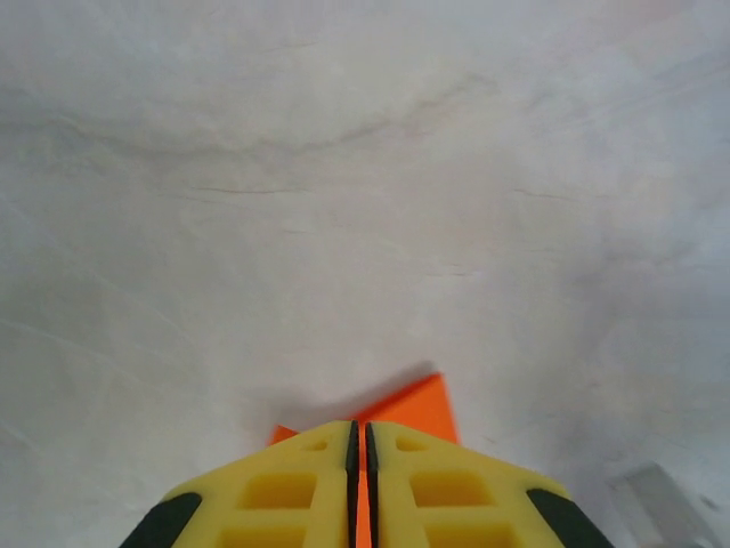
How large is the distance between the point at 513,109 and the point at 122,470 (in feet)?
0.786

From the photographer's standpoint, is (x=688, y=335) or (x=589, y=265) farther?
(x=688, y=335)

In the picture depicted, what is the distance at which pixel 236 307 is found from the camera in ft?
0.482

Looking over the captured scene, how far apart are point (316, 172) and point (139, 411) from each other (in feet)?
0.326

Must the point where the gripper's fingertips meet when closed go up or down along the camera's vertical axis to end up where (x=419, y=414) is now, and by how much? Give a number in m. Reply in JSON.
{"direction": "down", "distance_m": 0.021}

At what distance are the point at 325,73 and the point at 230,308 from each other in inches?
3.87

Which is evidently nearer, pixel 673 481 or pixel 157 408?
pixel 157 408

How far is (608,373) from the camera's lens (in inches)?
10.83

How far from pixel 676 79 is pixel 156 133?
0.426 metres

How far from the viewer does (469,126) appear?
21.9cm

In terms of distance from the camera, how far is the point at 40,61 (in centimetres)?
12.2

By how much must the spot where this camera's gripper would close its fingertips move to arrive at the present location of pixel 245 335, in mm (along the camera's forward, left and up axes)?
(55, 38, 16)

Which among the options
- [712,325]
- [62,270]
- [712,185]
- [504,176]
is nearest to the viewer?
[62,270]

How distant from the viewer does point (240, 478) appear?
67 millimetres

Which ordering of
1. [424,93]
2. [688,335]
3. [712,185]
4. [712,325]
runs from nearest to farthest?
[424,93] → [688,335] → [712,325] → [712,185]

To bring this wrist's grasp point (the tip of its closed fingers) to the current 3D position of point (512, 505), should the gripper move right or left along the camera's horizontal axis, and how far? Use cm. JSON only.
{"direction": "right", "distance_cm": 2.0}

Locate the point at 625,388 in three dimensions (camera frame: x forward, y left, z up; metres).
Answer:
(0.286, -0.172, -0.073)

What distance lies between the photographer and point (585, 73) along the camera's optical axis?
28.9 centimetres

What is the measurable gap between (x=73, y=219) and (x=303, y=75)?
95 mm

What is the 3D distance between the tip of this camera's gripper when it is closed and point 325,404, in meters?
0.072

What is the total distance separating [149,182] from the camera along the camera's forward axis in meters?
0.135

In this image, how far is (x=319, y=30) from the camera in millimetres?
174

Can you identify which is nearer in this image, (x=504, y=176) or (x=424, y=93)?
(x=424, y=93)

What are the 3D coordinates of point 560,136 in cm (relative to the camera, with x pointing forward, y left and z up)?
(26.6, -12.1, 8.3)

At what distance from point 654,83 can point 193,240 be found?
0.379 metres

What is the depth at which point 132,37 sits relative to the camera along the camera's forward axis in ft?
0.444

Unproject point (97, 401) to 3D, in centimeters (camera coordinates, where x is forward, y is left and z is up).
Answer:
(12.3, 7.2, -3.5)
